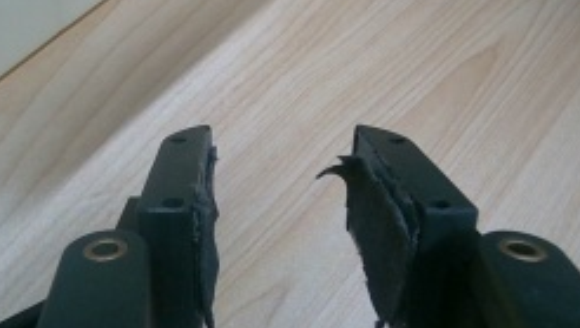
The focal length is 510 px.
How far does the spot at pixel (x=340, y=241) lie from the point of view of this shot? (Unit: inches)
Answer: 7.0 inches.
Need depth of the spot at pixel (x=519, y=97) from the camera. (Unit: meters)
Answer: 0.225 meters.
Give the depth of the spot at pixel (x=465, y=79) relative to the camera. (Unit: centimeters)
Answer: 22.1 centimeters.
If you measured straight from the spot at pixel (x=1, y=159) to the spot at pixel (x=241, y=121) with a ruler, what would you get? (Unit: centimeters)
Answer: 8.2 centimeters.
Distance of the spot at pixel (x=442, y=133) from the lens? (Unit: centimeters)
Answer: 20.7 centimeters.
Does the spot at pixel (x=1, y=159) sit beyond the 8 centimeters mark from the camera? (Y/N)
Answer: Y.
